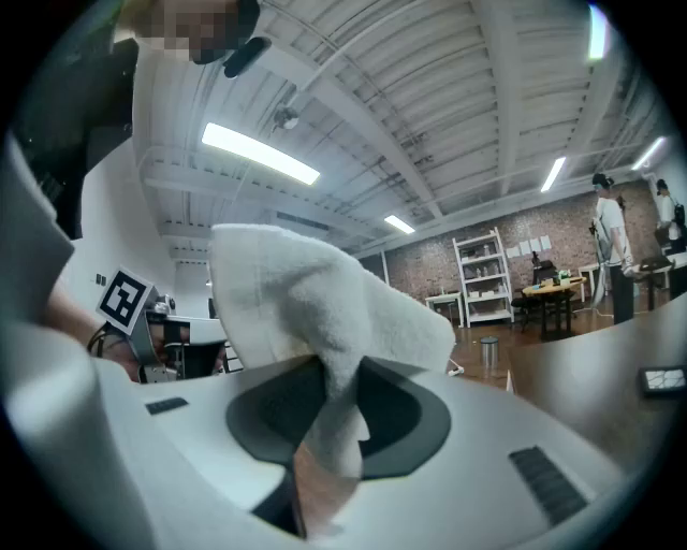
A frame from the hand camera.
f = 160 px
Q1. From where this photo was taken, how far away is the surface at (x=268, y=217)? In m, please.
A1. 3.151

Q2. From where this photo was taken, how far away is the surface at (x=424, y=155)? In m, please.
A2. 2.105

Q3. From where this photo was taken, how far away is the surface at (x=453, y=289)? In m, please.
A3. 3.891

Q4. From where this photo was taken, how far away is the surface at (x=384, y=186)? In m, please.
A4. 2.917

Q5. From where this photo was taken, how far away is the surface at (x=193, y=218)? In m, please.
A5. 2.771

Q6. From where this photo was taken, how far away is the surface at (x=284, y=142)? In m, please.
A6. 1.701

